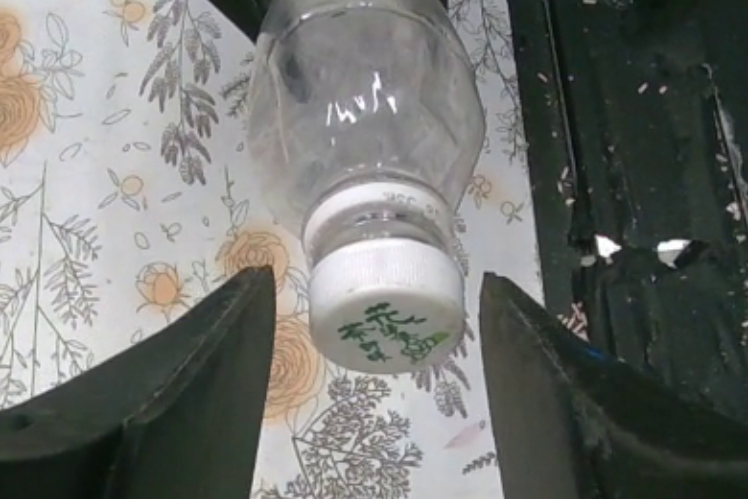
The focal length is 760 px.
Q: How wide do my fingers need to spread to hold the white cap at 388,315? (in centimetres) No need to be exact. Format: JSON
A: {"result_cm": 3}
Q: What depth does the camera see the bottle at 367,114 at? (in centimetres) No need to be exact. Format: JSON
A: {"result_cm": 16}
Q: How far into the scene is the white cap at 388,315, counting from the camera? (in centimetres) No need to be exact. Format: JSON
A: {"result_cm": 14}
